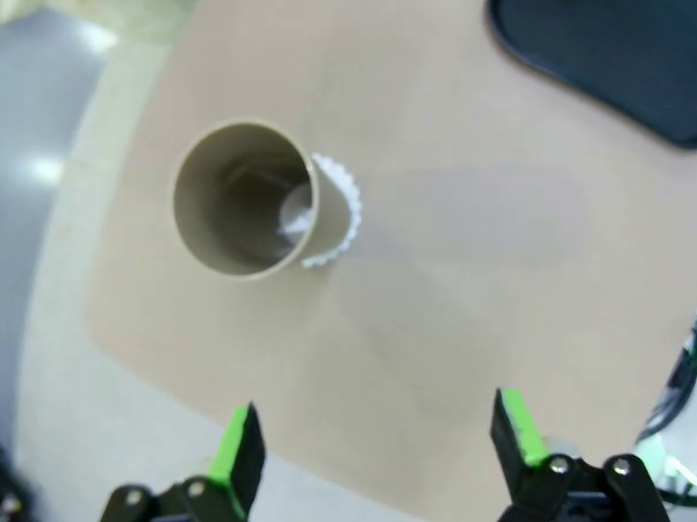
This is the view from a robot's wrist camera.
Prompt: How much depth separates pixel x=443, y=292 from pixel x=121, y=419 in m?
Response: Approximately 0.930m.

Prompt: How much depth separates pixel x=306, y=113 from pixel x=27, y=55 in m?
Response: Approximately 1.065m.

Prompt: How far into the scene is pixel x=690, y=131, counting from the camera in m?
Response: Approximately 0.300m.

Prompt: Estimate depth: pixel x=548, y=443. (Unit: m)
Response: Approximately 0.341m.

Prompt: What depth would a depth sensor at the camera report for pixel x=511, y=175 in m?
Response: Approximately 0.341m.

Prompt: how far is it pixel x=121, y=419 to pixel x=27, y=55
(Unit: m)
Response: Approximately 1.726m.

